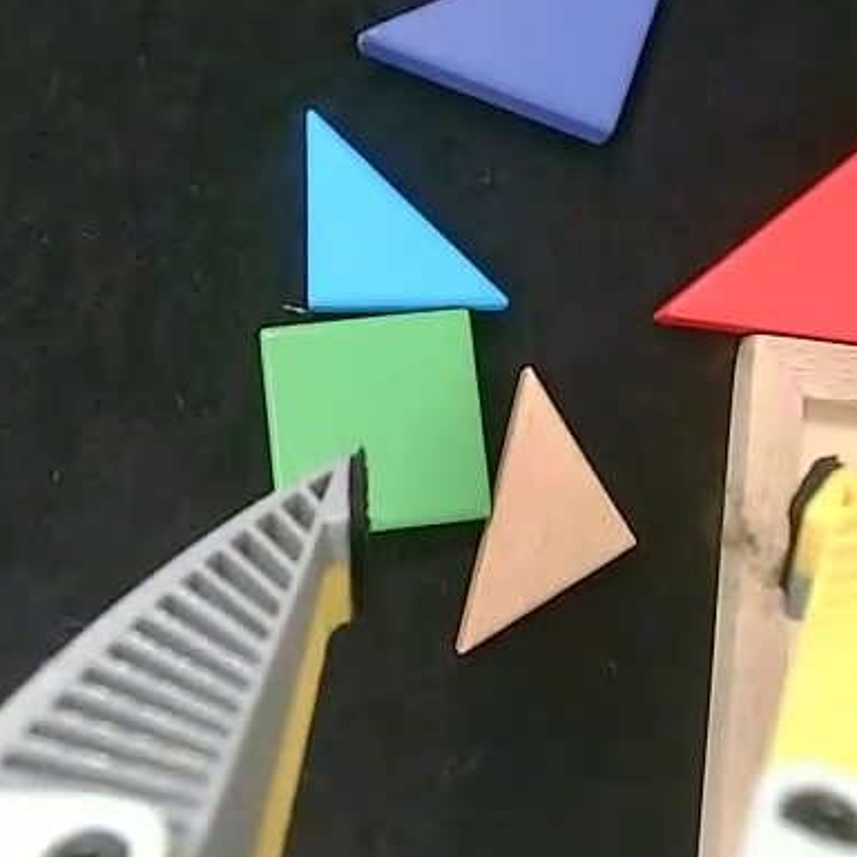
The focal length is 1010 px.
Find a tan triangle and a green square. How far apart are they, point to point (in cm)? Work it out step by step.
Tan triangle: pixel (541, 514), depth ≈ 16.8 cm
Green square: pixel (373, 418), depth ≈ 16.6 cm
Gap across the image ≈ 3.2 cm
Depth gap = 16.8 - 16.6 = 0.2 cm
Straight-line distance = sqrt(gap across the image^2 + depth gap^2) = sqrt(3.2^2 + 0.2^2) = 3.2 cm
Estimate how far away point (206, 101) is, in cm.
17.9
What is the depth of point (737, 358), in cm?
18.1
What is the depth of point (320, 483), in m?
0.12
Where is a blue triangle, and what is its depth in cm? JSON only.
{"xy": [373, 235], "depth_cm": 17.1}
